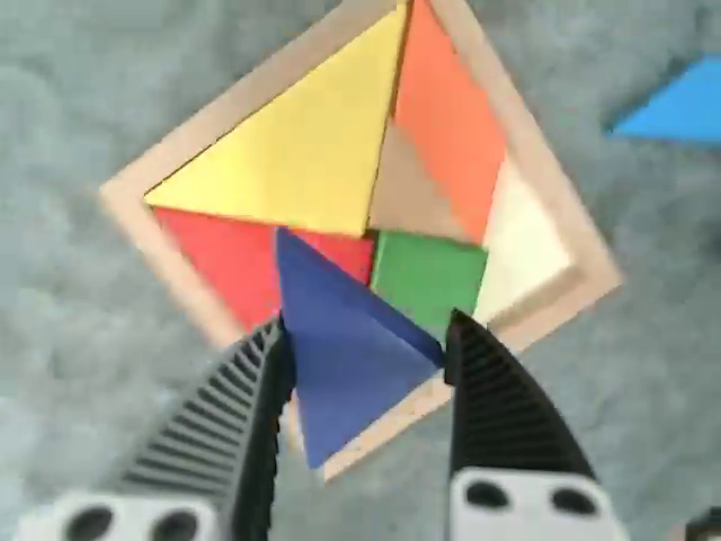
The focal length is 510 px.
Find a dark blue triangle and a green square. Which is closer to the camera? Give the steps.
Dark blue triangle: at (344, 361), depth ~ 11.7 cm
Green square: at (428, 275), depth ~ 16.0 cm
Compare the depths: 11.7 < 16.0
Answer: dark blue triangle
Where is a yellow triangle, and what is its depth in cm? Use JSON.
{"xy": [293, 157], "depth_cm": 15.3}
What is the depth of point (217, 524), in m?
0.07
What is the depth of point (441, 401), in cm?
17.3
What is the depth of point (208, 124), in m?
0.15
